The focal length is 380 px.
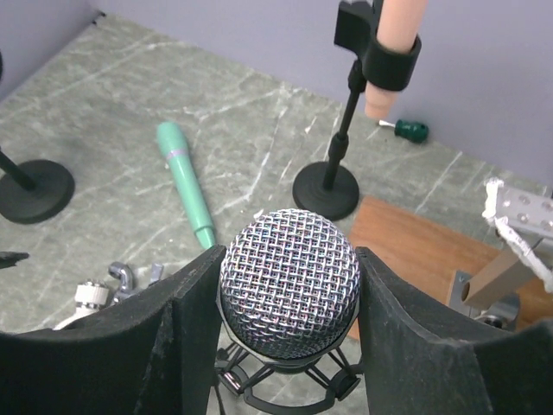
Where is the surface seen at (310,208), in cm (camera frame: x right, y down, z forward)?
(5.5, 0.2, 59.3)

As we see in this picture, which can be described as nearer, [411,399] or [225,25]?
[411,399]

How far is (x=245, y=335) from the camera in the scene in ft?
0.385

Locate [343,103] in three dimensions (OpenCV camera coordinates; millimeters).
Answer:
(129, -200, 713)

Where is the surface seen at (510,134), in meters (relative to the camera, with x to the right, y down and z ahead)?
(0.391, -0.122, 0.596)

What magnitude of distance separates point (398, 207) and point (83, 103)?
0.587 meters

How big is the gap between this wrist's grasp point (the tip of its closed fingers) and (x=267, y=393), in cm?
40.3

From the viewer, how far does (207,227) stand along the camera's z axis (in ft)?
1.840

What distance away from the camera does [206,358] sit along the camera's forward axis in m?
0.117

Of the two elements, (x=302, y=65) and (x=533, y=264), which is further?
(x=302, y=65)

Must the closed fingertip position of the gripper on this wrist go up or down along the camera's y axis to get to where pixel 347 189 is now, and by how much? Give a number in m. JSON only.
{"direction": "up", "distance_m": 0.047}

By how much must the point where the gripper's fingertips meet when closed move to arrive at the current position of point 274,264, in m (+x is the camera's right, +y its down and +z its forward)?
(-0.006, 0.000, -0.030)

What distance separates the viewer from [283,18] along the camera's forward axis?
0.633 m

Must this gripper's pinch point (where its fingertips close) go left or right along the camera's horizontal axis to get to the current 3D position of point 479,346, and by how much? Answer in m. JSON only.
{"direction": "right", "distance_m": 0.018}

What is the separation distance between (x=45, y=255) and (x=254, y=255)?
554mm

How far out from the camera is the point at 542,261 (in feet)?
1.100

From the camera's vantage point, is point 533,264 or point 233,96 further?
point 233,96

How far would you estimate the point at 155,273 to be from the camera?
0.535 meters

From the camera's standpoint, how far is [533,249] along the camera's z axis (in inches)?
12.88

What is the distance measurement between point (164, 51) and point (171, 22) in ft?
0.194

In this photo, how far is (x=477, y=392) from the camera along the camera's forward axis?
4.8 cm

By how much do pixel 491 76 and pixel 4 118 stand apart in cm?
80.5

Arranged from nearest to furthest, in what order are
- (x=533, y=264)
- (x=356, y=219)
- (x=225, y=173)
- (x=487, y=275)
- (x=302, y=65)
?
1. (x=533, y=264)
2. (x=487, y=275)
3. (x=356, y=219)
4. (x=225, y=173)
5. (x=302, y=65)

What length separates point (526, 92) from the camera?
52.8 centimetres

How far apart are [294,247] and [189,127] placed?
601 mm

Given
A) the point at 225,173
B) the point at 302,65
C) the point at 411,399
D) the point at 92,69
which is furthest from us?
the point at 92,69

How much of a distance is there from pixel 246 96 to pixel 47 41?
0.417 m
